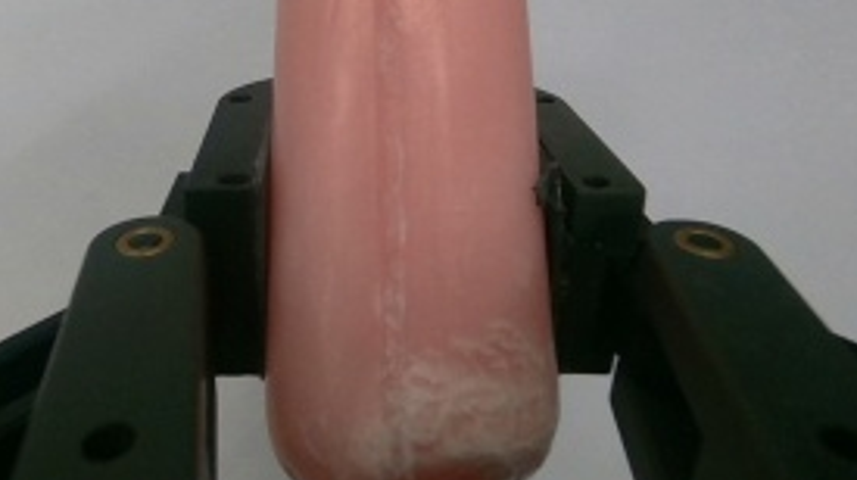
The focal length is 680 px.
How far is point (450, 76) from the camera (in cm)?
8.3
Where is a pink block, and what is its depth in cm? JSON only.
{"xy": [409, 363], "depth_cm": 7.3}
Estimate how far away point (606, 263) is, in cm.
8.0
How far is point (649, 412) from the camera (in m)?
0.073
